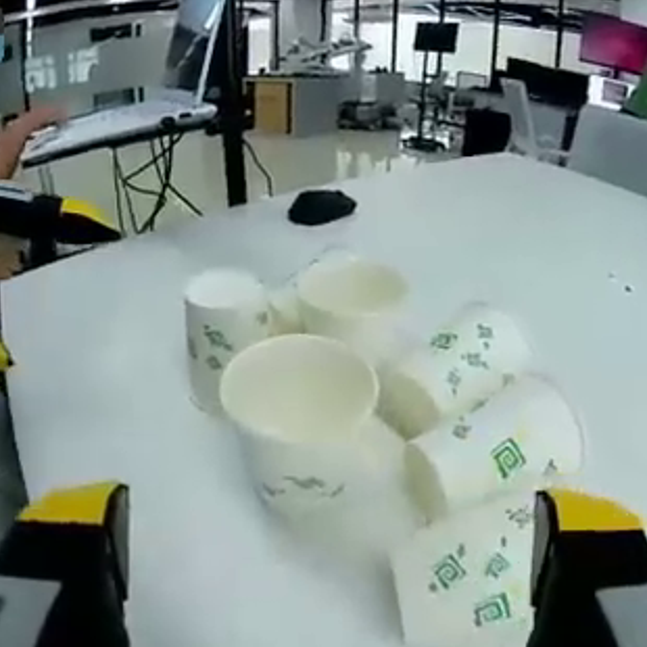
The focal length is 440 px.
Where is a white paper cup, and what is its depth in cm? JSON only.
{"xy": [299, 393], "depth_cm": 20.8}
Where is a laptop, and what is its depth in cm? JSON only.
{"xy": [97, 130], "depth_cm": 52.6}
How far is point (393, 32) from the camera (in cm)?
499.0
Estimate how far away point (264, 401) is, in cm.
20.0
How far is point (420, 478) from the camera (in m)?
0.214
